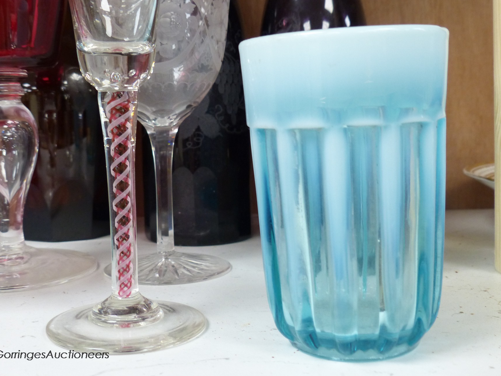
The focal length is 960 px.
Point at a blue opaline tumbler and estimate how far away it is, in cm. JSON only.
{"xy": [351, 182], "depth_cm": 30.6}
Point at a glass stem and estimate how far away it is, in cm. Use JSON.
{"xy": [121, 186], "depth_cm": 34.9}
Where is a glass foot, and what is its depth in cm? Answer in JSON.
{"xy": [10, 270], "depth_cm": 43.9}
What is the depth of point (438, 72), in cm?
30.9
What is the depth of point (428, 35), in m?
0.304
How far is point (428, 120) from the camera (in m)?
0.311
